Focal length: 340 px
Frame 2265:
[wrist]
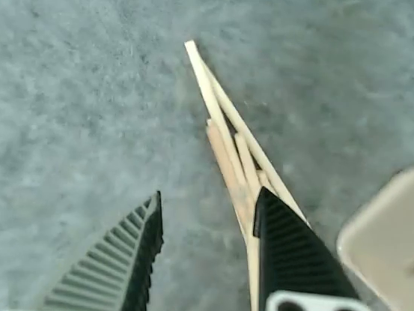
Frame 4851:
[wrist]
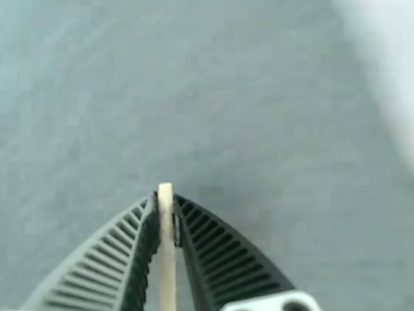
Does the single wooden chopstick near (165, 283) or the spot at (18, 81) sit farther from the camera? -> the spot at (18, 81)
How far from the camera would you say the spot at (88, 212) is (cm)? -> around 20.6 cm
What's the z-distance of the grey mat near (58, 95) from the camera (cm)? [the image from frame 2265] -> around 16.4 cm
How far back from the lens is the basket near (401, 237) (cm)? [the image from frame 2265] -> around 19.1 cm
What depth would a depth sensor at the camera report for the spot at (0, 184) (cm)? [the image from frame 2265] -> around 16.8 cm
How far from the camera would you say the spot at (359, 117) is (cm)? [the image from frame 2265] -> around 18.8 cm
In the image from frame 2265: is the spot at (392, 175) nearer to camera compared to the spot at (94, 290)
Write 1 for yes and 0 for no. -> 0
